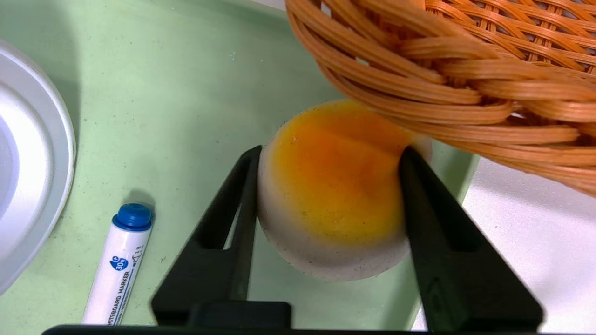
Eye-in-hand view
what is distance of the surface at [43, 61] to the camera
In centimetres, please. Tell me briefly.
The surface at [43, 61] sits 14.7 centimeters from the camera.

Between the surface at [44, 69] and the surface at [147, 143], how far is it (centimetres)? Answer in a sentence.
The 3D distance between the surface at [147, 143] and the surface at [44, 69] comes to 6.2 centimeters.

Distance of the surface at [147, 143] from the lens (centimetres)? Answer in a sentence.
The estimated depth of the surface at [147, 143] from the camera is 14.8 centimeters.

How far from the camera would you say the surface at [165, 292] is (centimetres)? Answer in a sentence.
The estimated depth of the surface at [165, 292] from the camera is 7.6 centimeters.

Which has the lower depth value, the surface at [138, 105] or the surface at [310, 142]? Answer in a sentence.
When the surface at [138, 105] and the surface at [310, 142] are compared by distance to the camera, the closer is the surface at [310, 142].

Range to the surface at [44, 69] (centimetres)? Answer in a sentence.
From the lens, the surface at [44, 69] is about 14.7 centimeters away.

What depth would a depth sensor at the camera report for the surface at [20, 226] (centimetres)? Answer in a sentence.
From the viewpoint of this photo, the surface at [20, 226] is 12.0 centimeters away.

